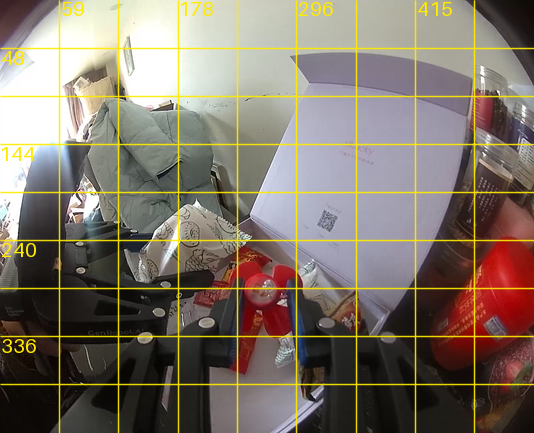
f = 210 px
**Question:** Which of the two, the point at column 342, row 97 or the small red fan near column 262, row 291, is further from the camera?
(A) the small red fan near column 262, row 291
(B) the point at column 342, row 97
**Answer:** (B)

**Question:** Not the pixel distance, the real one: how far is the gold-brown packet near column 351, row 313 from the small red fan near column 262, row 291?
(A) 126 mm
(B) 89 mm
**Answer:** (B)

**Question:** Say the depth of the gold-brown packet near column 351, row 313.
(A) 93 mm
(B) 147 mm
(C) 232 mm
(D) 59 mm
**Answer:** (B)

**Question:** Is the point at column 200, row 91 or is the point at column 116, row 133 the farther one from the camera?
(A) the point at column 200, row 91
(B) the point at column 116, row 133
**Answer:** (A)

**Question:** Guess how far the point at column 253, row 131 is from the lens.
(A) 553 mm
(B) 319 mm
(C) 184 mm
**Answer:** (A)

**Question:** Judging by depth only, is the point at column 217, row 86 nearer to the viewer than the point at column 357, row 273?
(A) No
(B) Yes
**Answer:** (A)

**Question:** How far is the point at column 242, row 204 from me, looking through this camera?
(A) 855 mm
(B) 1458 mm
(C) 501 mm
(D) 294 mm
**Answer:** (A)

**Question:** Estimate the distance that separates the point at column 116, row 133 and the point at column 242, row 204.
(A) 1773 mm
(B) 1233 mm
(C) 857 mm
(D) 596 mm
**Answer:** (D)

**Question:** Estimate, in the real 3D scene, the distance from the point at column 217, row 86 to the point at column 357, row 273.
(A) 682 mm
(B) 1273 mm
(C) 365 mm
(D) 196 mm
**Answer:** (A)

